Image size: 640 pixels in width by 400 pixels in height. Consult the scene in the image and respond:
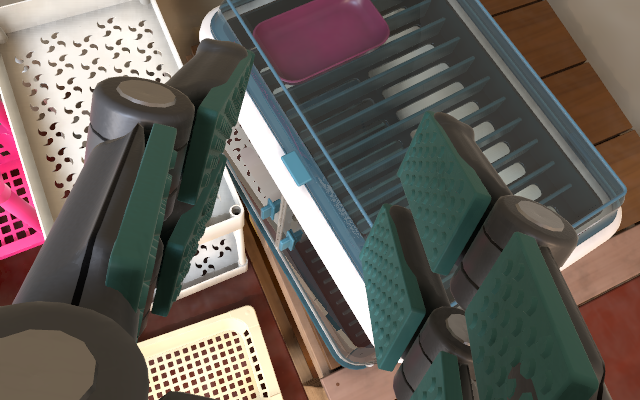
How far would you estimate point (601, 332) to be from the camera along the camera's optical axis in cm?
85.7

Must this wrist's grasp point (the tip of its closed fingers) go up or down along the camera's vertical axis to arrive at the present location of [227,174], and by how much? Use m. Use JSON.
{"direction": "up", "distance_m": 0.026}

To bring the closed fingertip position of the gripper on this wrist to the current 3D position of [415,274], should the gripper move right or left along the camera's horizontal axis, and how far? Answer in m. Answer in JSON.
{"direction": "right", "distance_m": 0.025}

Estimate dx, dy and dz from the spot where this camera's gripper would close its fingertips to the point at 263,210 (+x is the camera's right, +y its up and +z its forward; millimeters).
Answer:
(-62, -14, 456)

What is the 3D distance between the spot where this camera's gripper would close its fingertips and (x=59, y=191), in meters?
0.53

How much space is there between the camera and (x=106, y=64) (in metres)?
0.63

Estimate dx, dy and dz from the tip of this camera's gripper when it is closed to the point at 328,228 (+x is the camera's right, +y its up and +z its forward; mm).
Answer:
(9, -26, 316)

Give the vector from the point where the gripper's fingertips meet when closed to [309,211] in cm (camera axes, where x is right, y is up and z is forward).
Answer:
(-0.7, -1.2, 32.2)

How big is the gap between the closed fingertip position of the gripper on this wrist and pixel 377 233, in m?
0.03

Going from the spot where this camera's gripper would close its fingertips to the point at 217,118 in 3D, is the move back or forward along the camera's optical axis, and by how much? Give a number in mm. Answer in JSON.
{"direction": "back", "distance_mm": 39}

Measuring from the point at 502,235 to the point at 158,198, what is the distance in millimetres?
61

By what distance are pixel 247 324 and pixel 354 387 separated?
180 millimetres

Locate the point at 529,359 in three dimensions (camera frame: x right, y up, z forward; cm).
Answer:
(2.8, -2.1, 6.8)

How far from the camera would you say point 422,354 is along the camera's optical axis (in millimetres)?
108

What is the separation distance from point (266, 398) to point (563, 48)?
0.78m

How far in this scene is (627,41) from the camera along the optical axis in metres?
0.88

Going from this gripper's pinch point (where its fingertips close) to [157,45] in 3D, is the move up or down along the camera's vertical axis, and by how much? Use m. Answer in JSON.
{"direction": "up", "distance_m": 0.193}

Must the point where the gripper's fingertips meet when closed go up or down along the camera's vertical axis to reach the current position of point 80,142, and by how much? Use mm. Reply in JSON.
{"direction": "up", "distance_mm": 65}

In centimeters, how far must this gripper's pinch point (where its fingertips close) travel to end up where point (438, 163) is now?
3.2

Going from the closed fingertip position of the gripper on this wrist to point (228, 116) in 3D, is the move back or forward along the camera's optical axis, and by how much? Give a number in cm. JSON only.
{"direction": "back", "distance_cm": 2.0}
